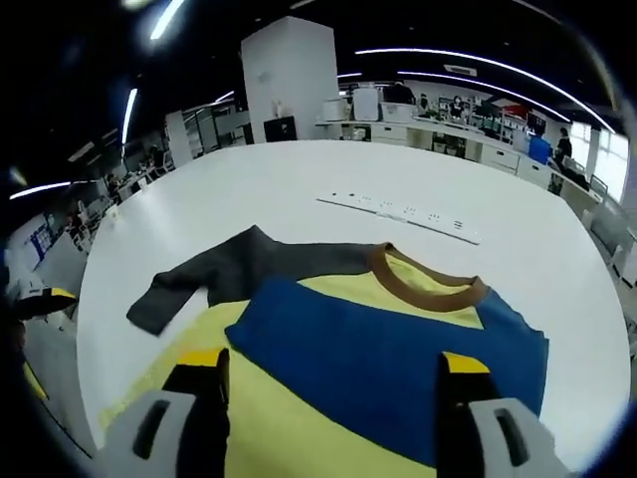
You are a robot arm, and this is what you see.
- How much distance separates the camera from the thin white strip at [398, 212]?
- 33 cm
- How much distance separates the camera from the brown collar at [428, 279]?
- 21 cm
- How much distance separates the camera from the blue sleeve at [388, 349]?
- 15 cm
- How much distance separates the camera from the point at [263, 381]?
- 14 cm
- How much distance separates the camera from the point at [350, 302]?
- 19 cm
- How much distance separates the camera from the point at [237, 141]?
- 450 cm
